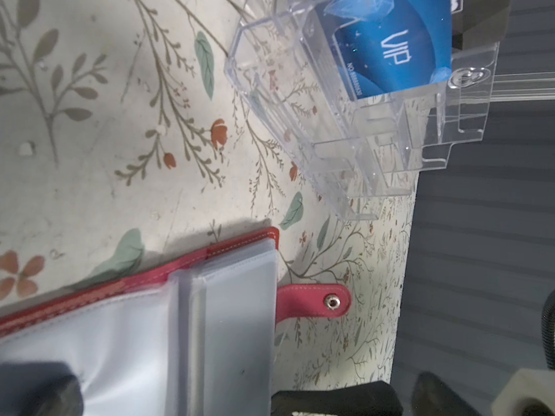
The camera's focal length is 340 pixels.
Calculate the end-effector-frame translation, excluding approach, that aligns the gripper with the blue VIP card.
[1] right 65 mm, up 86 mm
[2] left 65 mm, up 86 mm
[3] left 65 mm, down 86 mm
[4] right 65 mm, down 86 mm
1

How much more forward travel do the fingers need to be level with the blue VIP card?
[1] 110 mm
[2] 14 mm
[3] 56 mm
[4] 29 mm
1

